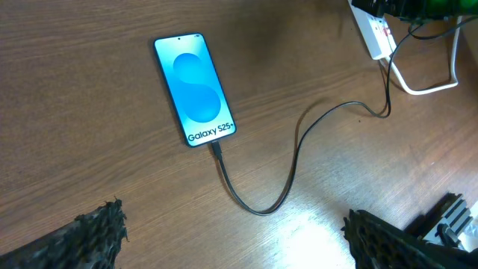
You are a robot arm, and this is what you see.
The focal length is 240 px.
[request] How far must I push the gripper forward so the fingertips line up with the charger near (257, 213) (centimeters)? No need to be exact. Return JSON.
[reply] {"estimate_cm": 20}
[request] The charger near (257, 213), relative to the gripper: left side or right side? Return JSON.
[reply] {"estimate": "right"}
